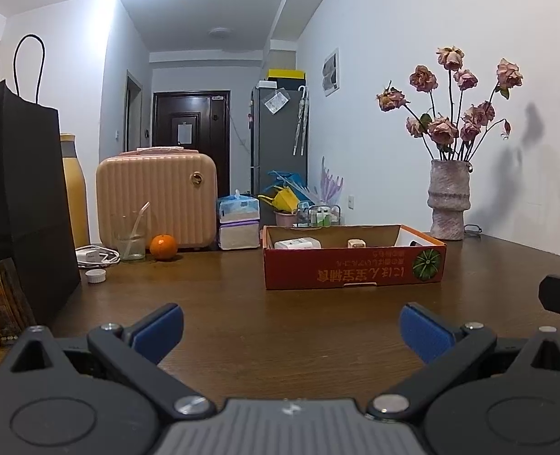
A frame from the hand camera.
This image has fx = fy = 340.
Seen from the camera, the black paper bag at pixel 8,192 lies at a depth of 31 centimetres.
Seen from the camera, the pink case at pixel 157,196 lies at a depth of 76 centimetres.
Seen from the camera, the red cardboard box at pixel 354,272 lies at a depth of 55 centimetres.
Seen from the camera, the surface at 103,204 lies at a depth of 73 centimetres.
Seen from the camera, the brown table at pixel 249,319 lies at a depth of 44 centimetres.
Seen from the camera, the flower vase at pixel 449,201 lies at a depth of 89 centimetres.
